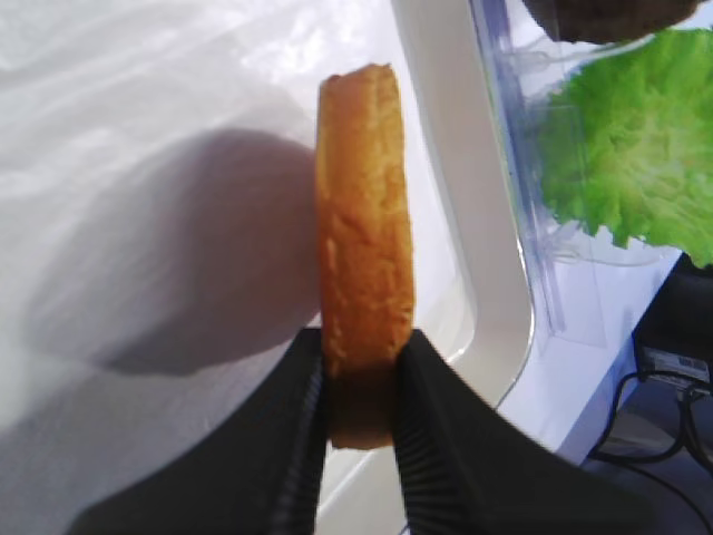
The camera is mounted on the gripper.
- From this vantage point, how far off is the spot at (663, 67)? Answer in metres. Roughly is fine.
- Somewhere near 0.23 m.
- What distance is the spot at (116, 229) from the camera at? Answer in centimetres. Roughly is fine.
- Maybe 14 cm.
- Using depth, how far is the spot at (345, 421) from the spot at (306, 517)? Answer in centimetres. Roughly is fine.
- Straight line: 3 cm.
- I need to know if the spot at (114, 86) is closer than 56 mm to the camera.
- no
